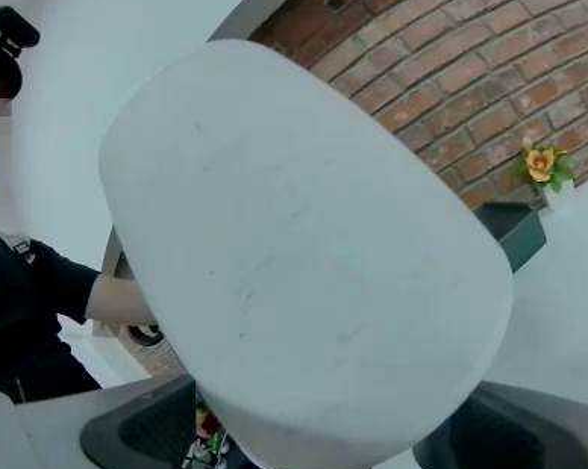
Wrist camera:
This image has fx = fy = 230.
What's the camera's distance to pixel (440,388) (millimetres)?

44 millimetres.

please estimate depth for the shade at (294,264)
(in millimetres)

58 millimetres.

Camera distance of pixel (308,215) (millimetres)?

59 millimetres.

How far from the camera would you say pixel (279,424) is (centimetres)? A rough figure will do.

5 centimetres.

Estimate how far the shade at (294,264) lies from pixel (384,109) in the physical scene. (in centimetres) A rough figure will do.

51 centimetres.

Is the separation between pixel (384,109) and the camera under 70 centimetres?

Yep.

